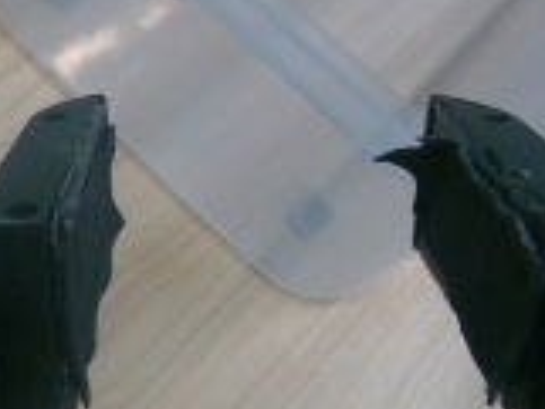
i need the depth for the box located at (309,251)
Measure in inches. Tell me briefly. Approximately 9.2 inches.
how far away is the spot at pixel (28,403) from the camera in this shot
Measure in inches. Tell me briefly. About 3.3 inches.
From the camera, how far is the spot at pixel (279,184) (inches)? Answer in a sentence. The camera is 8.3 inches from the spot at pixel (279,184).
What distance separates the spot at pixel (1,5) from the camera (inches)? Tell me briefly. About 9.3 inches from the camera.
Compare the spot at pixel (357,383) with the spot at pixel (330,160): which one is closer to the camera? Tell me briefly. The spot at pixel (330,160).
I want to know how far the spot at pixel (181,268) is from the camera. Measure in inches. Tell me briefly. 9.1 inches.
distance from camera to the spot at pixel (336,261) (inches)? Tell me briefly. Estimated at 9.1 inches.
